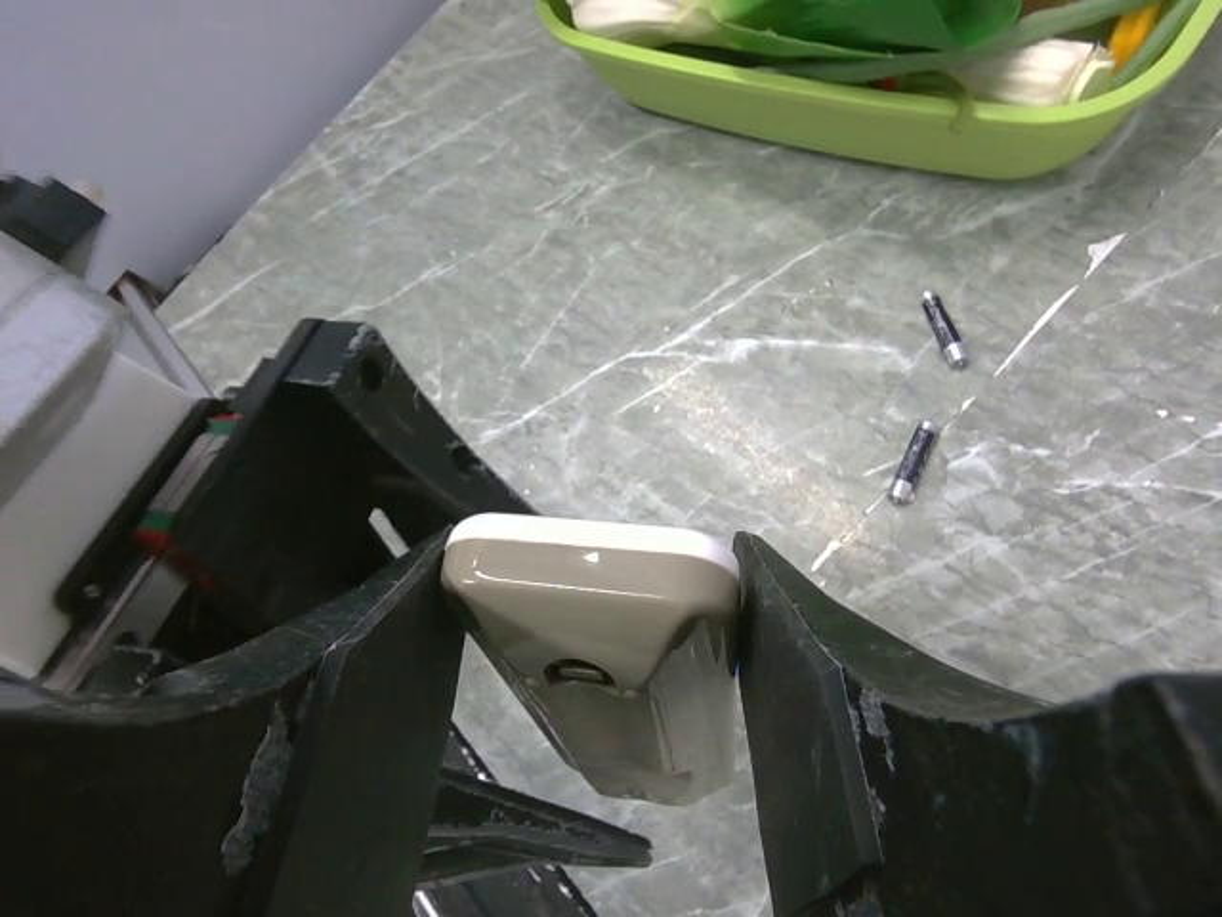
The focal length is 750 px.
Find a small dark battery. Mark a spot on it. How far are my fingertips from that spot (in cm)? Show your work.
Where the fingertips would meet: pixel (598, 548), depth ≈ 14.9 cm
Small dark battery: pixel (923, 440), depth ≈ 37.2 cm
Forward = object depth - fingertip depth = 37.2 - 14.9 = 22.3 cm
Right of the fingertips ≈ 15.3 cm
Down from the fingertips ≈ -2.6 cm
Total distance = √(forward² + right² + down²) = √(22.3² + 15.3² + (-2.6)²) = 27.2 cm
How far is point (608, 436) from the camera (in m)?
0.436
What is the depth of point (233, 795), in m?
0.061
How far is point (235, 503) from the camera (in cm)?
14.9
